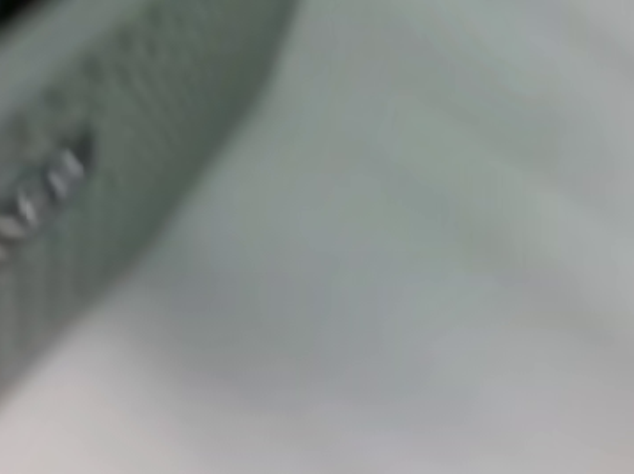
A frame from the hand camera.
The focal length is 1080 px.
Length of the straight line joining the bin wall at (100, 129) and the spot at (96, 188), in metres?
~0.028 m
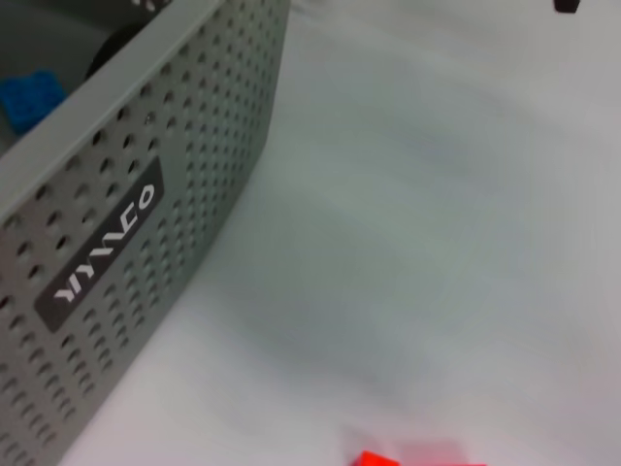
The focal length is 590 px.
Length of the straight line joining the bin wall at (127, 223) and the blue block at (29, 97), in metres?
~0.180 m
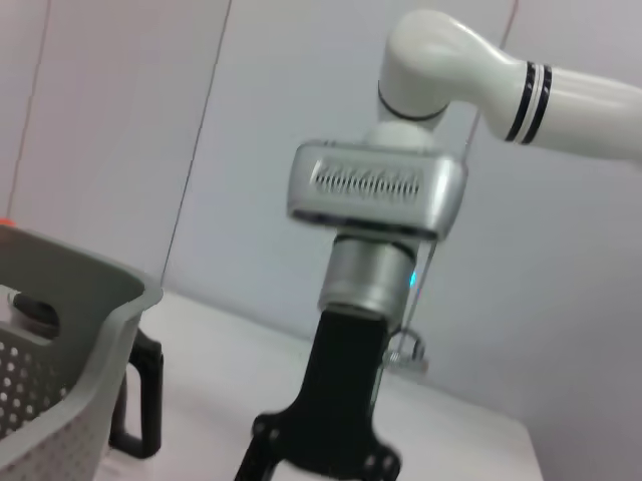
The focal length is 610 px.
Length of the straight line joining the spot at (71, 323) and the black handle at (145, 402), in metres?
~0.131 m
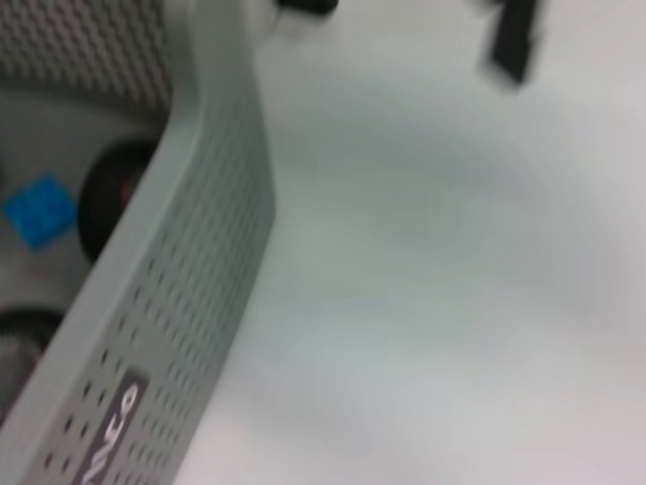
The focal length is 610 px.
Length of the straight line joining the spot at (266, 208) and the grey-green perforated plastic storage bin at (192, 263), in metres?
~0.089 m
